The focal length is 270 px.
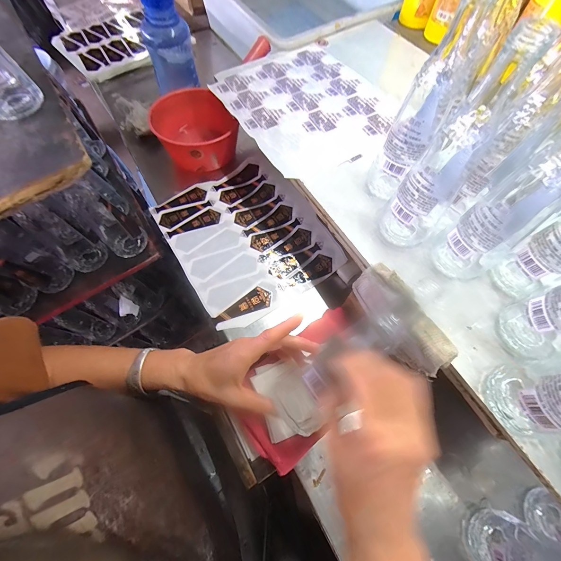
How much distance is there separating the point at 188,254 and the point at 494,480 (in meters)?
0.553

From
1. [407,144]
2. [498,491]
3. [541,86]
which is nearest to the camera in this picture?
[541,86]

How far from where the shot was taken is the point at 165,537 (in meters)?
0.218

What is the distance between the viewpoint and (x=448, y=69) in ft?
0.838

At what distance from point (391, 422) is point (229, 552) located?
0.245 meters

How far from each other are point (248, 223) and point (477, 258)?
358mm

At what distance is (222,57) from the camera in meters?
0.920

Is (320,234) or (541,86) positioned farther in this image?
(320,234)

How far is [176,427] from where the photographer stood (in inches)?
13.00

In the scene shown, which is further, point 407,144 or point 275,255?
point 275,255

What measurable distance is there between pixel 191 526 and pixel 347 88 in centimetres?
67.3

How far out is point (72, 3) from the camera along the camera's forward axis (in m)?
0.857

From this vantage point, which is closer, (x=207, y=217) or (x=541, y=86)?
(x=541, y=86)

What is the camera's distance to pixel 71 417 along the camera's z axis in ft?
0.722

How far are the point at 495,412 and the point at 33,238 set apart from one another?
66.7 cm

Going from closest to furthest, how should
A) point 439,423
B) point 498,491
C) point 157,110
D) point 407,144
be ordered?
point 407,144 < point 498,491 < point 439,423 < point 157,110

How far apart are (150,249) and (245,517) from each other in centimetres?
46.3

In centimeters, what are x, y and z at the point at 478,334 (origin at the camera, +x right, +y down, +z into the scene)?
(22.6, 6.1, 30.6)

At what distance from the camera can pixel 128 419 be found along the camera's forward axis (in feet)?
0.869

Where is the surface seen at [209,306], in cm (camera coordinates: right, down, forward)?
(-11.4, 4.1, 42.6)

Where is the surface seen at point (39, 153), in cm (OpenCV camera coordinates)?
(-29.5, -15.6, 32.7)

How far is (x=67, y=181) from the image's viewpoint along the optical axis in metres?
0.313

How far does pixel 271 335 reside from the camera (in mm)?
280
